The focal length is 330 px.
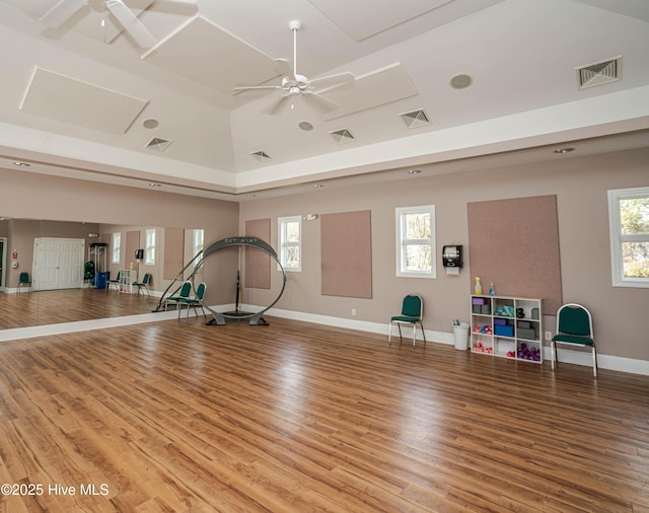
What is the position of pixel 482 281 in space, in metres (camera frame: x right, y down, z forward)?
(2.65, 0.42, 5.57)

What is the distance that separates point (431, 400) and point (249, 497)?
2164 millimetres

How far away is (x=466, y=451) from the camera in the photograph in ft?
8.52

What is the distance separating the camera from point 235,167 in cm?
761

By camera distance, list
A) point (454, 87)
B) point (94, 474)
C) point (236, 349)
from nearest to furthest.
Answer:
point (94, 474), point (454, 87), point (236, 349)

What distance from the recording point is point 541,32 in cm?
345

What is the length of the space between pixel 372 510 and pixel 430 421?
4.29 ft

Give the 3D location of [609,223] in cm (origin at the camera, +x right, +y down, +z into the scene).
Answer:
(397, -46, 461)

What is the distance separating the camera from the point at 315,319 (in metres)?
7.61

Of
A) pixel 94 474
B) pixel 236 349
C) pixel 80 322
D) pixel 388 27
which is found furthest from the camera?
pixel 80 322

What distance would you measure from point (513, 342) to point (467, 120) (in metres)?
3.47

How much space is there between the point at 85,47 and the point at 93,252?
4129 mm

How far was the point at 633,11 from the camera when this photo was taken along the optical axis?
2.88m

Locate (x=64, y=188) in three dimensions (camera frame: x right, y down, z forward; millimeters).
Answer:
(-4862, -1280, 6191)

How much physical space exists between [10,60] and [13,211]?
280cm

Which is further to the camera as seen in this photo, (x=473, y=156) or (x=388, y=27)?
(x=473, y=156)

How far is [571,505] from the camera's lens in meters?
2.04

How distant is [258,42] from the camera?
12.5 ft

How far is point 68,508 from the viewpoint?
6.53ft

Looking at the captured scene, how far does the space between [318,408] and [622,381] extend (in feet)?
12.6

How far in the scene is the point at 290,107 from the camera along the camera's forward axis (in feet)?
17.4

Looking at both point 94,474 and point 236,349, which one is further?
point 236,349

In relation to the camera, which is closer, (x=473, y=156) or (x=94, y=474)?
(x=94, y=474)
